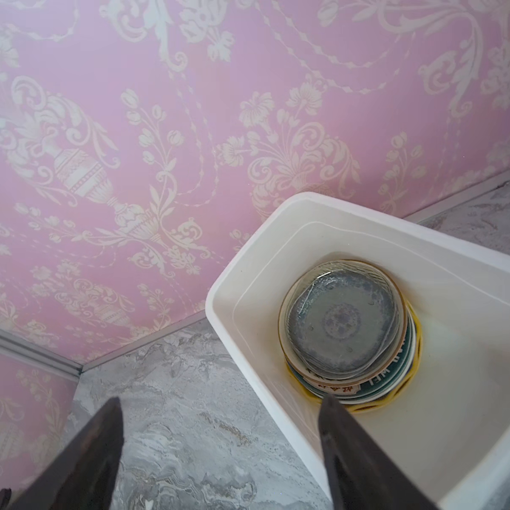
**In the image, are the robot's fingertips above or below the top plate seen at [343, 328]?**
below

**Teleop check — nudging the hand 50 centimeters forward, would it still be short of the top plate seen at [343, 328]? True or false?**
false

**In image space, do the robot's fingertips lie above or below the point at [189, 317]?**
below

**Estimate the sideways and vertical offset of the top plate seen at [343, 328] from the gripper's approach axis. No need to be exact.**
18 centimeters to the right and 19 centimeters down

